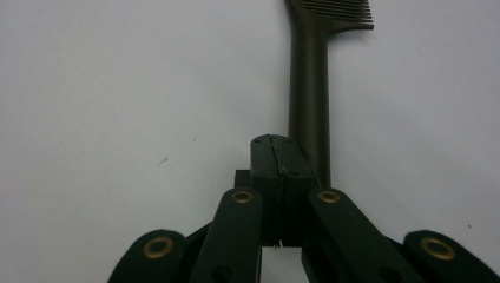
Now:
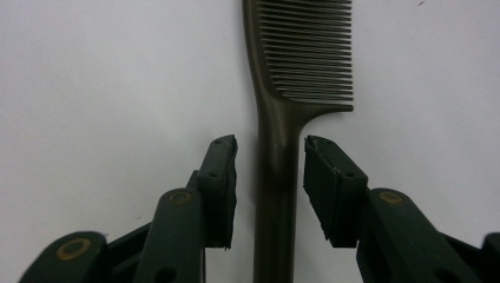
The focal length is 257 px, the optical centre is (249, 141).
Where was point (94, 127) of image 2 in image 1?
[155, 68]
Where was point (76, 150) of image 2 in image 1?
[140, 87]
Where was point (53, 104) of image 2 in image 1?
[124, 57]
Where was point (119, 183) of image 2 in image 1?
[176, 108]
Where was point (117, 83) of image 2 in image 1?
[172, 35]
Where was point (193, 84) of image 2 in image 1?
[230, 27]
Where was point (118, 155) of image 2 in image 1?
[174, 86]
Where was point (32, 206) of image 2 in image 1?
[102, 138]
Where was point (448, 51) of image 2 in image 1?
out of view
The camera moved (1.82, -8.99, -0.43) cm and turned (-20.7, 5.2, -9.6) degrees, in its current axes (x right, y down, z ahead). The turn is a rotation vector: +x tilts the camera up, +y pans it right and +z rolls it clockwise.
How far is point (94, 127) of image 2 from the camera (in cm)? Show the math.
In image 1: (155, 68)
Lens distortion: small
With the camera's turn undone = (155, 68) rotated by (20.7, -5.2, 9.6) degrees = (130, -78)
Parallax in y = -78 - 127 = -205 px
Pixels from centre = -78 - 141 = -219 px
Depth = (focal length * move down - pixels from centre * move ahead) / parallax = (257 * (-8.99) - (-219) * (-0.43)) / (-205) = (-2310.43 - 94.17) / (-205) = -2404.6 / (-205) = 11.7 cm
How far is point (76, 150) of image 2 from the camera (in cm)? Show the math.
In image 1: (140, 87)
Lens distortion: small
With the camera's turn undone = (140, 87) rotated by (20.7, -5.2, 9.6) degrees = (110, -54)
Parallax in y = -54 - 150 = -204 px
Pixels from centre = -54 - 141 = -195 px
Depth = (focal length * move down - pixels from centre * move ahead) / parallax = (257 * (-8.99) - (-195) * (-0.43)) / (-204) = (-2310.43 - 83.85) / (-204) = -2394.28 / (-204) = 11.7 cm
